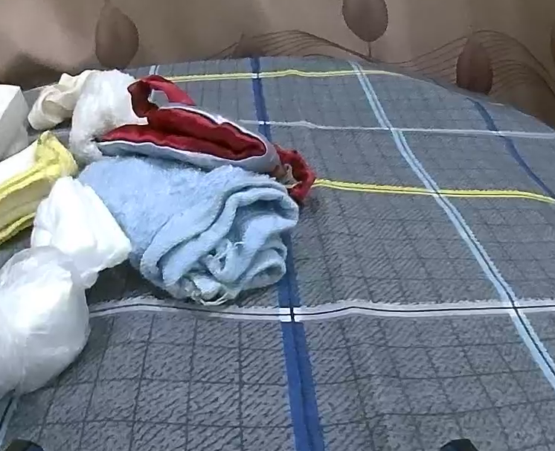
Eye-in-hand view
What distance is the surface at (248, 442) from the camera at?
12.6 cm
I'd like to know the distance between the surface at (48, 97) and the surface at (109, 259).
26.9 cm
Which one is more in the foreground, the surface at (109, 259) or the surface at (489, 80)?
the surface at (109, 259)
